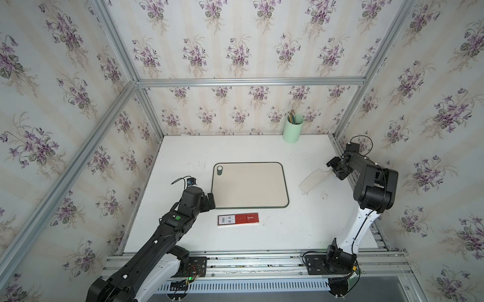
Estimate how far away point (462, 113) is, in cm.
59.8
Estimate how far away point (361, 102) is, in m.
1.037
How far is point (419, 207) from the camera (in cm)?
72.9
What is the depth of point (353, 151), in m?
0.843
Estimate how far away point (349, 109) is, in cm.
110.7
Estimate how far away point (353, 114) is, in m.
1.112
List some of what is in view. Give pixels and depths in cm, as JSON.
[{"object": "pencils in cup", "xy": [291, 117], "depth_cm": 111.0}, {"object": "green pencil cup", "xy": [291, 133], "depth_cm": 114.4}]
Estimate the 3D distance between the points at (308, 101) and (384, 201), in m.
0.710
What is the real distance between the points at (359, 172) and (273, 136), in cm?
63.7
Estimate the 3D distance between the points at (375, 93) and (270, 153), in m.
0.664
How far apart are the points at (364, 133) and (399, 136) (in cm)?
21.3
